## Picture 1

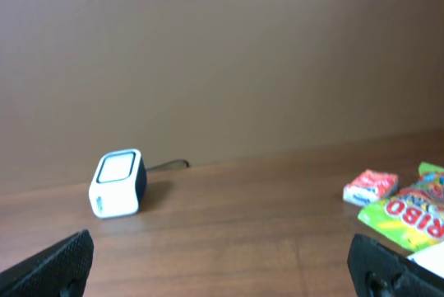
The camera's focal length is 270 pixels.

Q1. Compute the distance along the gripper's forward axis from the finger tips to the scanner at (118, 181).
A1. 352mm

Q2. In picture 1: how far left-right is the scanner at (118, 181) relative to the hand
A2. 193mm left

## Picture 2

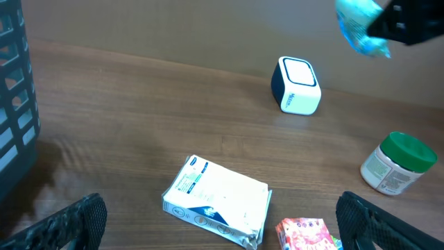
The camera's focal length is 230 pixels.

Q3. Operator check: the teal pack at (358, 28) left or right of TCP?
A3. right

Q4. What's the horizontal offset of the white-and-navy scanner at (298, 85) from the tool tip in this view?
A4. 161mm right

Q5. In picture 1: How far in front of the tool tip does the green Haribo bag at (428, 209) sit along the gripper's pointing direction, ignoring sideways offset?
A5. 203mm

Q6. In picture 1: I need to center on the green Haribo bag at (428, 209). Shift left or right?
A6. right

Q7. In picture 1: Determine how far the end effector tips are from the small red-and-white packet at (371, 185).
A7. 396mm

